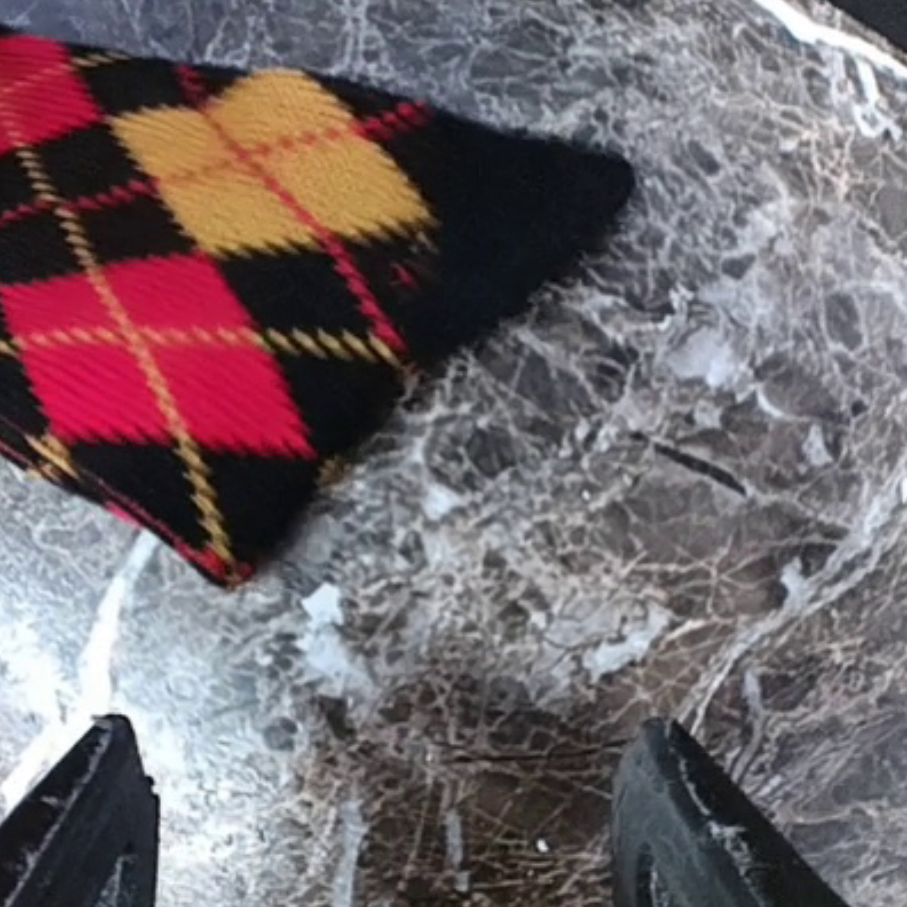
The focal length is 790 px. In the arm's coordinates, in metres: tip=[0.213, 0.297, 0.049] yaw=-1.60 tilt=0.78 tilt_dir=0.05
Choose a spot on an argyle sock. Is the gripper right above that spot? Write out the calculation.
Argyle sock: pixel (161, 275)
Going straight down, the gripper lands at: (407, 722)
Offset right in the image ≈ -0.040 m
Offset up in the image ≈ 0.072 m
Image right, in the arm's axes = (cos(yaw), sin(yaw)) = (cos(-1.60), sin(-1.60)) = (-0.029, -1.000)
Image up, in the arm's axes = (-sin(yaw), cos(yaw)) = (1.000, -0.029)
Move = offset right · image right + offset up · image up = -0.040 · (-0.029, -1.000) + 0.072 · (1.000, -0.029) = (0.073, 0.038) m
Target = tip + move = (0.213, 0.297) + (0.073, 0.038) = (0.286, 0.335) m
Length of the move = √(0.073² + 0.038²) = 0.082 m
Lined up (within 0.02 m)? 0.082 ≥ 0.02, so no
